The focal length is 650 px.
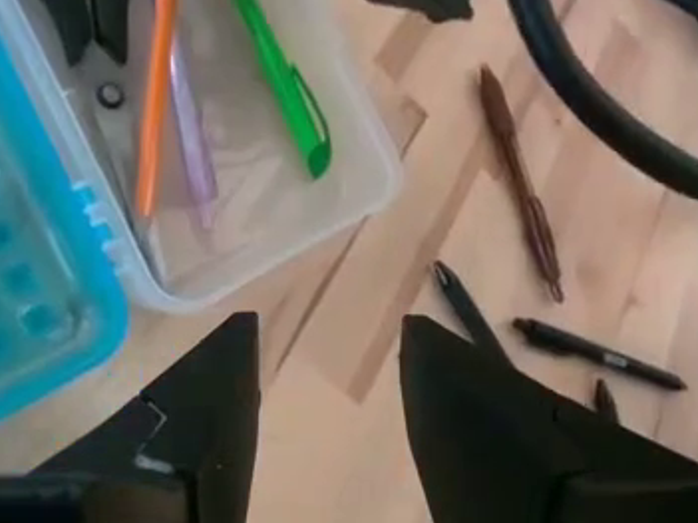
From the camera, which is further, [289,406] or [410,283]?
[410,283]

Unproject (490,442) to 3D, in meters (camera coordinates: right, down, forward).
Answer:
(0.015, 0.020, 0.074)

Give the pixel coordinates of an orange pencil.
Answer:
(158,64)

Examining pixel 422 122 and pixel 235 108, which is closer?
pixel 235 108

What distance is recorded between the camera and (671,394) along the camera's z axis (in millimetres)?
431

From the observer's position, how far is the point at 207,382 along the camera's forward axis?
0.077 m

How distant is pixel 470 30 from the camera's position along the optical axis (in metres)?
0.393

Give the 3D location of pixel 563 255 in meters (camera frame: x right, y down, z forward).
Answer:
(0.125, -0.004, 0.399)

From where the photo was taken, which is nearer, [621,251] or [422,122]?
[422,122]

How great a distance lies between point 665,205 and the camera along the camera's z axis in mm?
469

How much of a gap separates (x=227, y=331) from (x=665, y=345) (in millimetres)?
406

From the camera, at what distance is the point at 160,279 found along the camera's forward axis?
0.835 feet

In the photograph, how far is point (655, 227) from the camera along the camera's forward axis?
1.501ft

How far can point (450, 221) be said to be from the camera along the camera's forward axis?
0.354 meters

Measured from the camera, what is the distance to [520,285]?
0.373 m

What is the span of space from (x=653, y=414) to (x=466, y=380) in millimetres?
383

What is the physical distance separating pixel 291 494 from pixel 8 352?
12.8 cm

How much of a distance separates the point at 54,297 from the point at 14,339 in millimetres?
20
